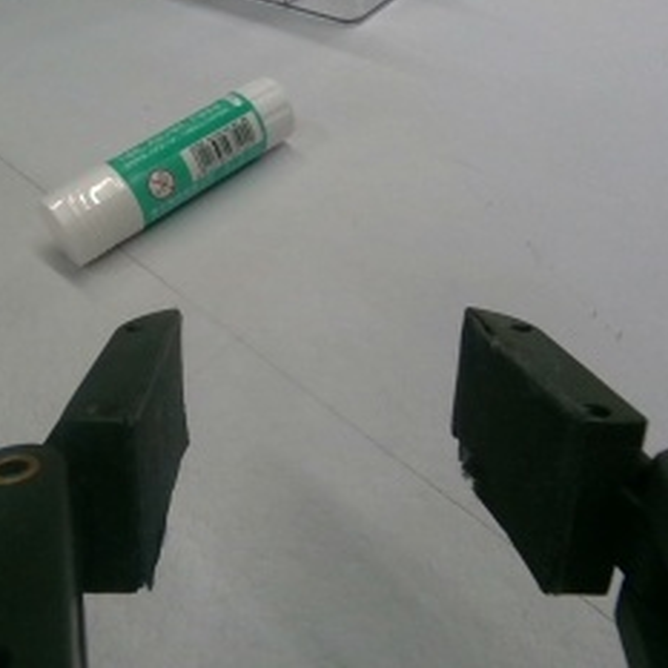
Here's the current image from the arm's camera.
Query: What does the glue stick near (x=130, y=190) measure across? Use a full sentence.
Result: In reality, the glue stick near (x=130, y=190) is 2.4 centimeters wide.
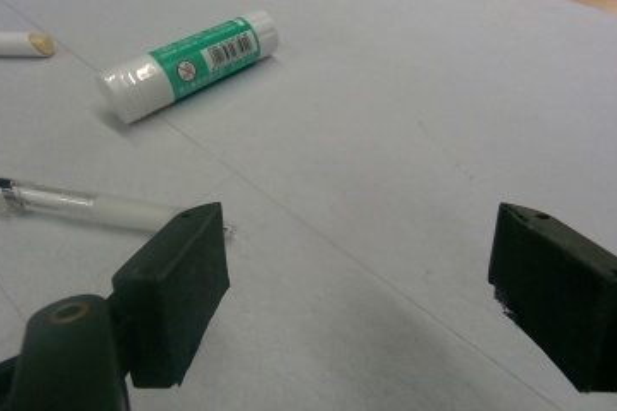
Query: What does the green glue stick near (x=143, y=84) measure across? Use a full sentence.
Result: In reality, the green glue stick near (x=143, y=84) is 2.4 centimeters wide.
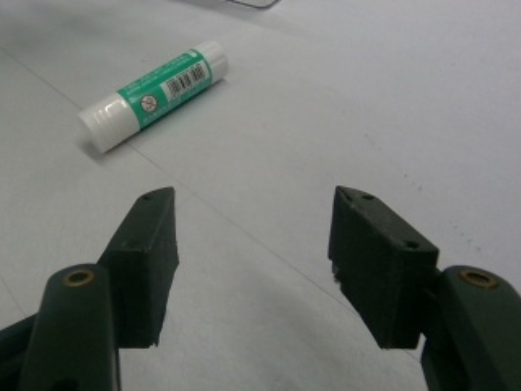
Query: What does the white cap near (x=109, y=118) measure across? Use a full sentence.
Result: In reality, the white cap near (x=109, y=118) is 2.6 centimeters wide.
